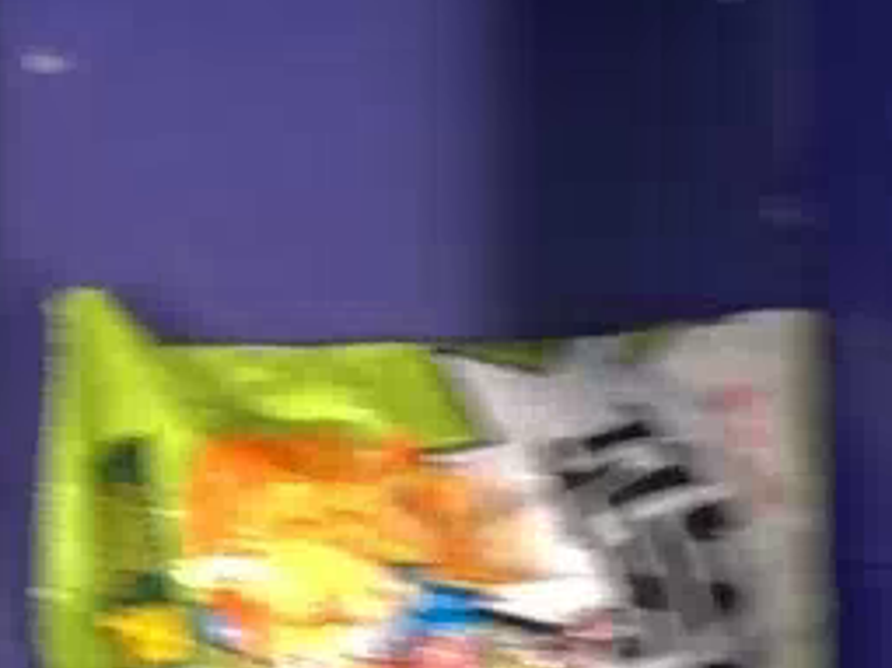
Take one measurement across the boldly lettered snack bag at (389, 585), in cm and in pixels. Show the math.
True span: about 23.1 cm
Endpoints: (36, 593), (823, 577)
Span in pixels = sqrt((823 - 36)^2 + (593 - 577)^2) = 787 px
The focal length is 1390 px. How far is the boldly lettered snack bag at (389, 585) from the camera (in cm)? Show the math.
Distance = focal length * true span / span in pixels = 1390 * 23.1 / 787 = 40.8 cm
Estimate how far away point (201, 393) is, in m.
0.386
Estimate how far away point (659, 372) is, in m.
0.424
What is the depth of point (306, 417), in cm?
39.7
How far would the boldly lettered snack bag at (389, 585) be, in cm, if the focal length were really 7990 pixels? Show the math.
Distance = focal length * true span / span in pixels = 7990 * 23.1 / 787 = 234.5 cm
